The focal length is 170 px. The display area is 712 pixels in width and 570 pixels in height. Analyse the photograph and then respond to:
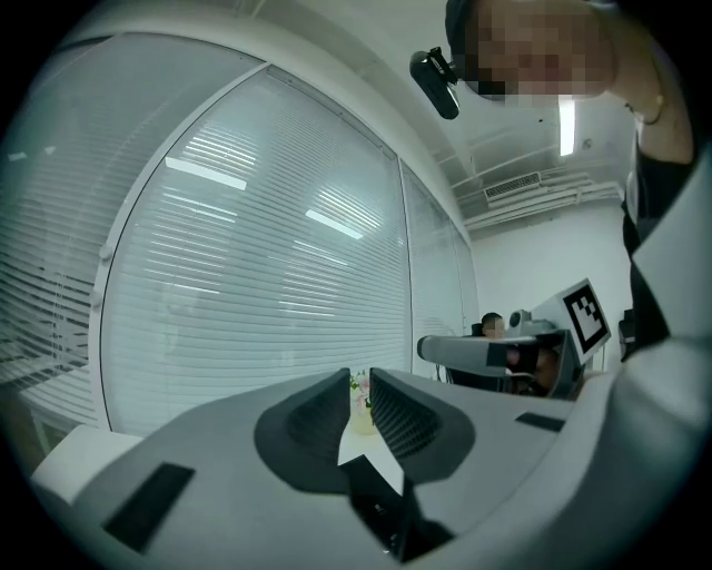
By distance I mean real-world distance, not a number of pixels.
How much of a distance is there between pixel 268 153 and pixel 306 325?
0.596 meters

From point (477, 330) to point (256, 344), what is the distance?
5.307 ft

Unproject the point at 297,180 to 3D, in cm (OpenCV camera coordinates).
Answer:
(-20.8, -37.5, 52.3)

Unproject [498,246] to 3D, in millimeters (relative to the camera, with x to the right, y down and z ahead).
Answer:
(2387, -663, 2278)

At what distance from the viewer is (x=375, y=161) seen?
36.12 inches

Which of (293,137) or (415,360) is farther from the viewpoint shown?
(415,360)

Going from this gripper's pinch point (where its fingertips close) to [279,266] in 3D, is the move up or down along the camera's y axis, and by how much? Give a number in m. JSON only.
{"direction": "up", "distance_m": 0.109}

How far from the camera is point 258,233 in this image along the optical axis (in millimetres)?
417

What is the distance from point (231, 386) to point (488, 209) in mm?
3455

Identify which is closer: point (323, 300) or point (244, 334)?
point (244, 334)

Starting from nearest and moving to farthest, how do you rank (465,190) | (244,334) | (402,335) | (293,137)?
(244,334) < (293,137) < (402,335) < (465,190)

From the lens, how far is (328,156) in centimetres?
64.7

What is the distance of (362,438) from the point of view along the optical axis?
1.147 ft

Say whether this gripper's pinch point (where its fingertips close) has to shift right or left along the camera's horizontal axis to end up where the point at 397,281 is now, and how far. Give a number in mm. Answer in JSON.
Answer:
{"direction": "right", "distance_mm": 201}

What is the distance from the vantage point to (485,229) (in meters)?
2.485

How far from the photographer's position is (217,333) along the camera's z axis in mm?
318

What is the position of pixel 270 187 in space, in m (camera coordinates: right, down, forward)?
(-0.269, -0.311, 0.452)

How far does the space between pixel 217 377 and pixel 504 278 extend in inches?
127.00

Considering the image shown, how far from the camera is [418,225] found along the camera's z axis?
1108 millimetres

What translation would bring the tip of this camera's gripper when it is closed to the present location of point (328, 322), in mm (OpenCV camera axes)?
(-97, 65, 425)

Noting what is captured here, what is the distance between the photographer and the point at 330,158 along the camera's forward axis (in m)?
0.654

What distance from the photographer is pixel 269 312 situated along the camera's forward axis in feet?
1.362

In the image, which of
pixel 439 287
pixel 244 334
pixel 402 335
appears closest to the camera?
pixel 244 334

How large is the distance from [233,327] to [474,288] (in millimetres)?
2758

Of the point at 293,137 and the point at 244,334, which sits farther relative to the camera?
the point at 293,137

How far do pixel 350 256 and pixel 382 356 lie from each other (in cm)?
43.9

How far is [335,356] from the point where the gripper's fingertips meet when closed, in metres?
0.464
